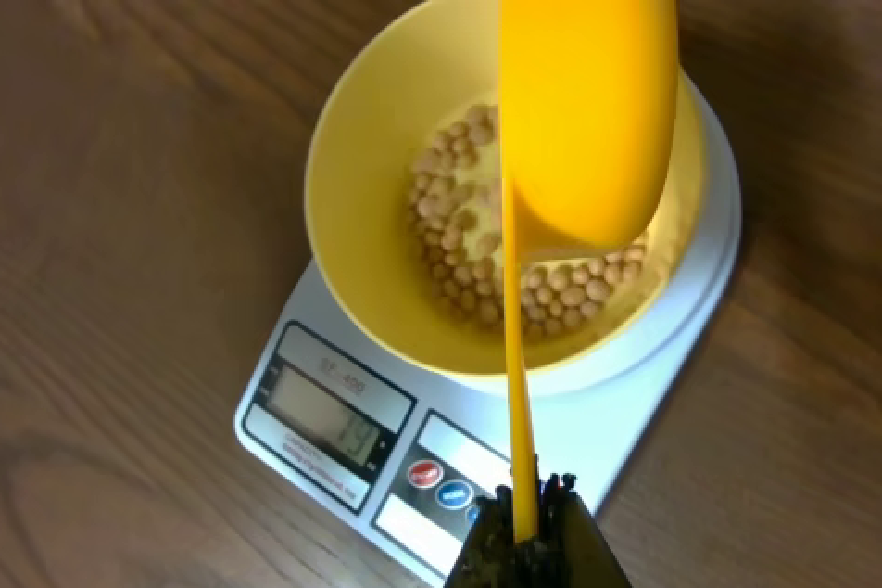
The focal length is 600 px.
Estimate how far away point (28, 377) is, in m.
0.308
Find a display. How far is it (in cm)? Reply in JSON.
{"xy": [308, 409], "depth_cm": 25.0}
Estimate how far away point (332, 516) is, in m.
0.263
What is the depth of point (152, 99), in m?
0.309
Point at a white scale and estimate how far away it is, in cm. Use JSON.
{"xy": [382, 434], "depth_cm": 24.1}
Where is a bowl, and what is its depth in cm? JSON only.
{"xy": [419, 75], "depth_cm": 19.8}
